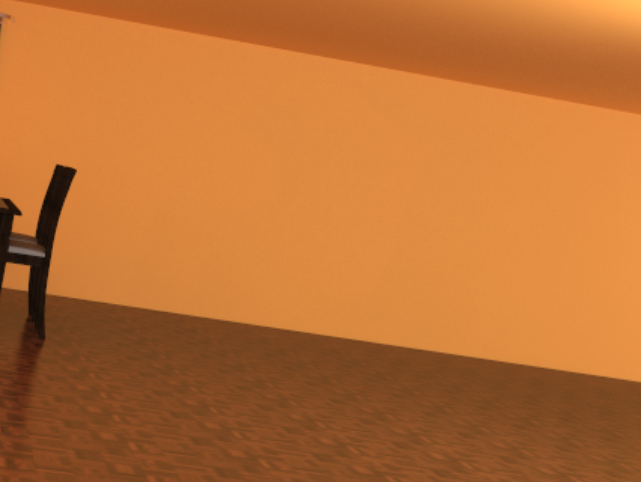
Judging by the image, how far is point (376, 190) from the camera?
28.0 ft

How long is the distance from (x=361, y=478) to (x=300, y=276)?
14.0ft

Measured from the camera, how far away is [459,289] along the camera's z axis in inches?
344

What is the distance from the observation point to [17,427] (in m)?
4.01

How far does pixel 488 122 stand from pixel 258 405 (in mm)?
3942

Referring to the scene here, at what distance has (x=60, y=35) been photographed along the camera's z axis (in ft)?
26.1

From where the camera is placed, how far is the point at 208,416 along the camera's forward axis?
4.81m

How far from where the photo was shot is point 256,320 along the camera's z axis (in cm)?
841

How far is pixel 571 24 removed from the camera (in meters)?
5.71

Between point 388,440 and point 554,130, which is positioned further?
point 554,130

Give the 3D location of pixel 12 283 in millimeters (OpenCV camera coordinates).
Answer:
(-1869, 259, 7975)

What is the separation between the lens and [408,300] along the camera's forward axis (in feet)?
28.4

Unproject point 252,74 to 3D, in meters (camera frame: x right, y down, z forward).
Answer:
(-0.43, -1.02, 8.28)

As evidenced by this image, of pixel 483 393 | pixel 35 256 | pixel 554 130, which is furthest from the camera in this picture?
pixel 554 130

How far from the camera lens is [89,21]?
26.2 ft

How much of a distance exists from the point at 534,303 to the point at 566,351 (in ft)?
1.29

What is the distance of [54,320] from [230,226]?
1774mm

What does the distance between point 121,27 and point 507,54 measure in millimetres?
2417

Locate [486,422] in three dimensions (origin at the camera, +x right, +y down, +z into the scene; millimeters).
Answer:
(719, 794, 5951)

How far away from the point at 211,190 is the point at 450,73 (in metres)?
1.60

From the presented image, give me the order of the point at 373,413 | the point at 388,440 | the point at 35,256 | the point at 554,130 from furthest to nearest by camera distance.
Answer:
the point at 554,130 → the point at 35,256 → the point at 373,413 → the point at 388,440

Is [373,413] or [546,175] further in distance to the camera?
[546,175]

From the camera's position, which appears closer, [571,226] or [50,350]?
[50,350]
